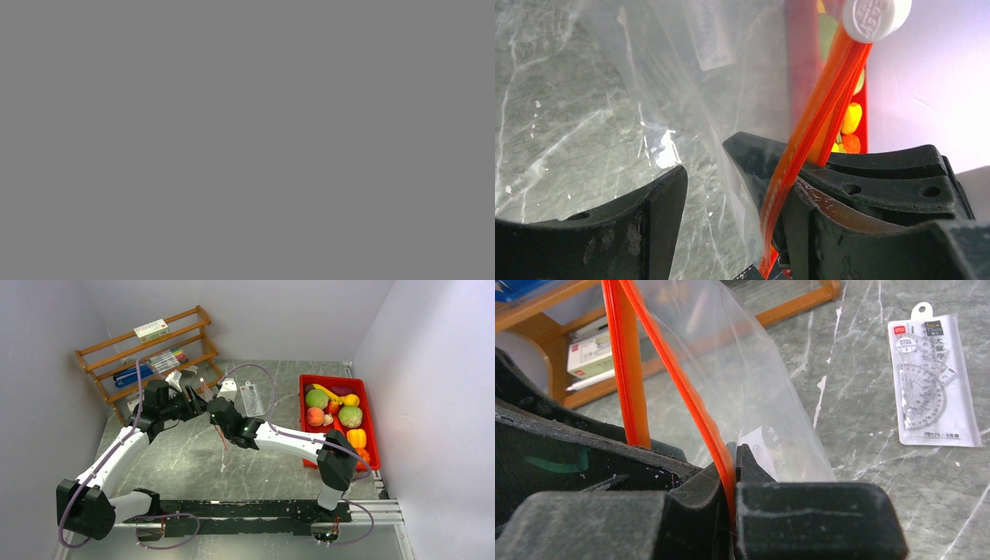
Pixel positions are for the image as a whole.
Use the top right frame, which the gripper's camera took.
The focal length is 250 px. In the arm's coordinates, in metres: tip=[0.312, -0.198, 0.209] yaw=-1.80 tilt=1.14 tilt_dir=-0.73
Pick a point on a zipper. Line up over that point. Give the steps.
Zipper: pixel (810, 128)
Where the gripper would land: (609, 160)
Offset right in the image: about -0.007 m, after correcting for the viewing angle (in raw pixels, the point is right of the landing spot)
Offset up in the image: about 0.021 m
Image right, in the arm's axes = (cos(yaw), sin(yaw)) = (cos(-1.80), sin(-1.80)) = (-0.227, -0.974)
Image up, in the arm's axes = (-sin(yaw), cos(yaw)) = (0.974, -0.227)
Move = offset right * image right + offset up * image up = -0.007 * (-0.227, -0.974) + 0.021 * (0.974, -0.227) = (0.022, 0.002) m
Target = tip + move = (0.312, -0.198) + (0.022, 0.002) = (0.334, -0.196) m
Distance to move = sqrt(0.022^2 + 0.002^2) = 0.022 m
Lined up before moving (within 0.02 m)? 0.022 >= 0.02, so no
